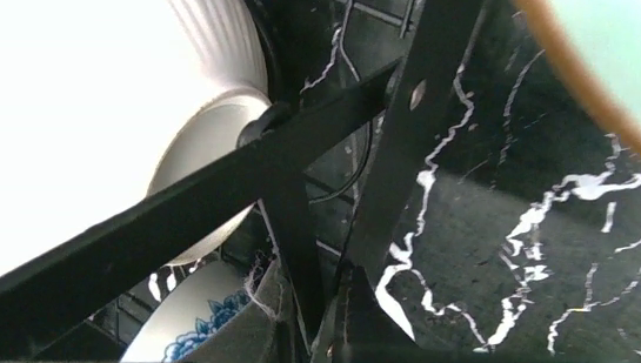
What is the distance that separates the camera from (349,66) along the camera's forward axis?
0.615 feet

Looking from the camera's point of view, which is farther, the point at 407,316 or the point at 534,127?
the point at 407,316

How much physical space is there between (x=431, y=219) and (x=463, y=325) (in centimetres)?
5.2

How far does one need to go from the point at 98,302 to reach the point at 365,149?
133mm

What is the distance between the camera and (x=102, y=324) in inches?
13.69

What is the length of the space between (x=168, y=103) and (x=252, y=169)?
40 mm

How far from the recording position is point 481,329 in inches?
8.09

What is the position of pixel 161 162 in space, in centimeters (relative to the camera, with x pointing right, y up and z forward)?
(-3.8, 0.4, 12.4)

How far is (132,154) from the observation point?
0.12m

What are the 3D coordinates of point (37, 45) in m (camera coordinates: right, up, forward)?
(-0.061, 0.029, 0.114)

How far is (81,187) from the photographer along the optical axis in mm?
121

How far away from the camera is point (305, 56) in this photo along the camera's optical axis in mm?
197

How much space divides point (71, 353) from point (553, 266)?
0.29m

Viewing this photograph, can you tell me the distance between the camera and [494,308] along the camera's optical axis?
19.8 centimetres

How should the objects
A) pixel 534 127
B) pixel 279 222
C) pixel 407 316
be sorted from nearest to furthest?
pixel 279 222 < pixel 534 127 < pixel 407 316

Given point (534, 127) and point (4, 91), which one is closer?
point (4, 91)

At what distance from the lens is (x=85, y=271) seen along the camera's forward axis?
7.5 cm

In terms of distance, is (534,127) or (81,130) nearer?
(81,130)

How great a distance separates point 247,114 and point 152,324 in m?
0.09

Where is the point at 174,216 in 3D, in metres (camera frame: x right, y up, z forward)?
(-0.024, -0.006, 0.086)

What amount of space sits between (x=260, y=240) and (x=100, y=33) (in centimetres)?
14.1

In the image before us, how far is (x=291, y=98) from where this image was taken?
207 mm

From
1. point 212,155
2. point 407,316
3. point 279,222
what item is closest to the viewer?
point 279,222
